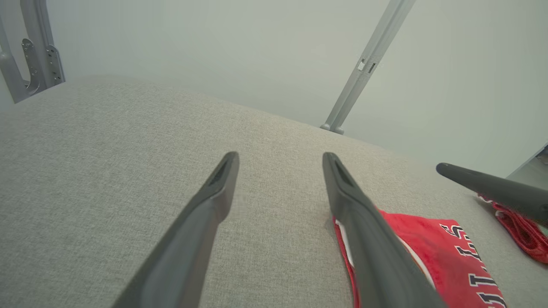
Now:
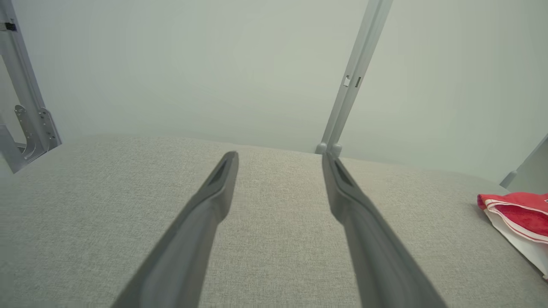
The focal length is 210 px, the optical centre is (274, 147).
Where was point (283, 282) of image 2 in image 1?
[288, 224]
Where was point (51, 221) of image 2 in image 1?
[70, 141]
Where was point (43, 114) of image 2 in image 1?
[50, 51]
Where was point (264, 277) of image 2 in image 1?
[272, 217]
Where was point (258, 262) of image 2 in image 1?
[267, 204]
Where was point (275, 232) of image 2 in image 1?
[283, 184]
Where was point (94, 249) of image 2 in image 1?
[114, 170]
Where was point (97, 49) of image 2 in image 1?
out of view
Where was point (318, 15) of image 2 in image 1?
out of view
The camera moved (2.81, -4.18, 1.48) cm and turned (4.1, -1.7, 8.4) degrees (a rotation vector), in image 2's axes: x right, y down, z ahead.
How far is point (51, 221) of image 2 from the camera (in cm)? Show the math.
Same point in image 1: (70, 141)
Lens distortion: too large to triangulate
Estimated depth: about 22.5 cm
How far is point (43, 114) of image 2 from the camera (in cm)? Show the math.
Same point in image 1: (50, 51)
Lens distortion: too large to triangulate
Estimated depth: about 59.7 cm
